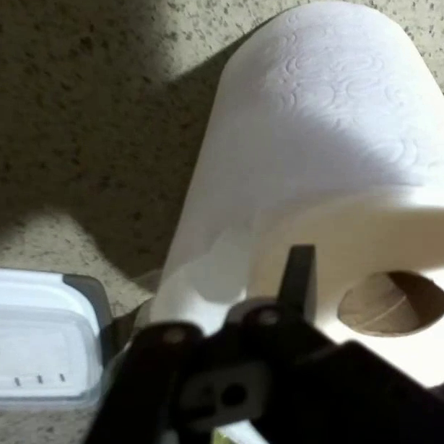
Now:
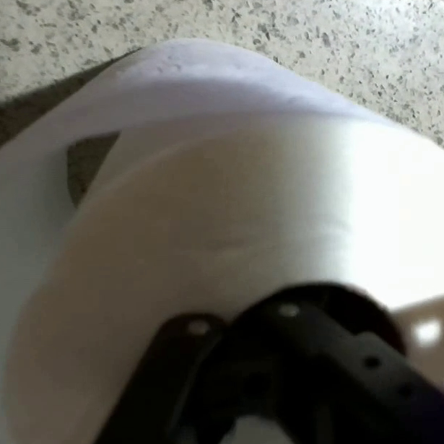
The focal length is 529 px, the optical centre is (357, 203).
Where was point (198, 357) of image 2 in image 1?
on the gripper
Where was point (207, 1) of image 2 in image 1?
out of view
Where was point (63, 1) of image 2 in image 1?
out of view
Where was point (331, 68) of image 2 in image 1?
out of view
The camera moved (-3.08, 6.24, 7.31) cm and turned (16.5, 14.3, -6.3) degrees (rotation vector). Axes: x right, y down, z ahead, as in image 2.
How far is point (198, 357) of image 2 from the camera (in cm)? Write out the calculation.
In image 1: it moves with the camera, so can't triangulate
Depth by eye ≈ 10.0 cm
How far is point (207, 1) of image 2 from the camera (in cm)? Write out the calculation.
In image 1: out of view, so can't triangulate
Depth by eye ≈ 34.8 cm
